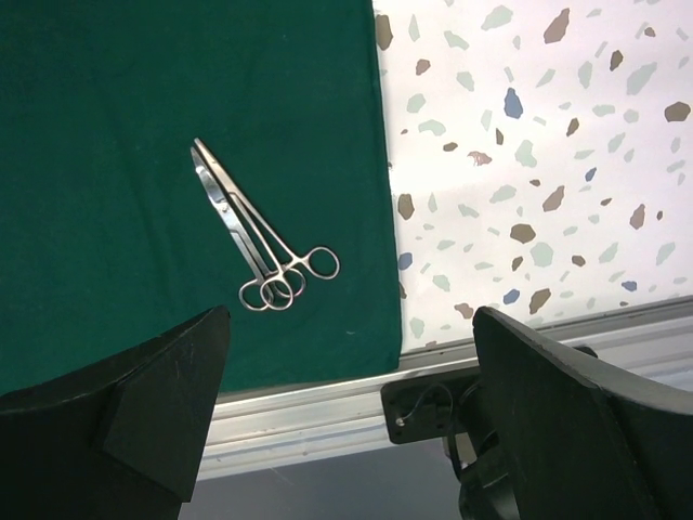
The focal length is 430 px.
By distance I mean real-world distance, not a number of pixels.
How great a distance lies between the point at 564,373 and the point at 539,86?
10.50 inches

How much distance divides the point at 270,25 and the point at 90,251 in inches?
8.28

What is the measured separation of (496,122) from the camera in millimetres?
301

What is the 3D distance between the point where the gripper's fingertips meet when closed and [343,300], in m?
0.201

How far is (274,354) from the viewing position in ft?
1.206

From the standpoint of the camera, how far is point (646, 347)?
1.279ft

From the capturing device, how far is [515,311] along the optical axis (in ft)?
1.206

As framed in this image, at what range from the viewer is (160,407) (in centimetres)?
9.7

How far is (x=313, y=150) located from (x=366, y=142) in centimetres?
3.8

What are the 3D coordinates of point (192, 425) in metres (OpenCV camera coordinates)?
(-0.045, 0.043, 0.116)

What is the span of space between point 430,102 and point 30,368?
0.390m

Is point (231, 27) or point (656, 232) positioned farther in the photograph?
point (656, 232)

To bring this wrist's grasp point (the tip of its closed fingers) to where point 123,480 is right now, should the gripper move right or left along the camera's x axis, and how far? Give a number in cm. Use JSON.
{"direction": "left", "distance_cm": 4.4}

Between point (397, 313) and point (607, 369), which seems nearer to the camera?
point (607, 369)

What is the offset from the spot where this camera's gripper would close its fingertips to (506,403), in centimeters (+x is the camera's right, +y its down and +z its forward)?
(4.4, 2.0, -3.1)

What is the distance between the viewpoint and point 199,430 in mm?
122

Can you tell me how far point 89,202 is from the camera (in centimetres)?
30.5

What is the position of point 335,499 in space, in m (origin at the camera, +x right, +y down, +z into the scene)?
(-0.021, 0.247, 0.448)

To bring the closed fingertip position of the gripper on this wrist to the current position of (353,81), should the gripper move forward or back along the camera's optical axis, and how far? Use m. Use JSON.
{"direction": "forward", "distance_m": 0.133}

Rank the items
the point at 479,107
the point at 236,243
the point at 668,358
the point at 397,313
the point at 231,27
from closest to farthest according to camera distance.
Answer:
the point at 231,27
the point at 479,107
the point at 236,243
the point at 397,313
the point at 668,358

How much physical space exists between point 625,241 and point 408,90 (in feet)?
0.714

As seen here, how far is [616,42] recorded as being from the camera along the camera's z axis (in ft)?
0.932

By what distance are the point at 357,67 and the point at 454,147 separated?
0.287 feet

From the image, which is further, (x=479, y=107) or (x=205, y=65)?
(x=479, y=107)

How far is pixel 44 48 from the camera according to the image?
0.264m

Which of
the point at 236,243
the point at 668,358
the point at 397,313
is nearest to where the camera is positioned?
the point at 236,243

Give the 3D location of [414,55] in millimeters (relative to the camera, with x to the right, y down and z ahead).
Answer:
(39, -139, 280)
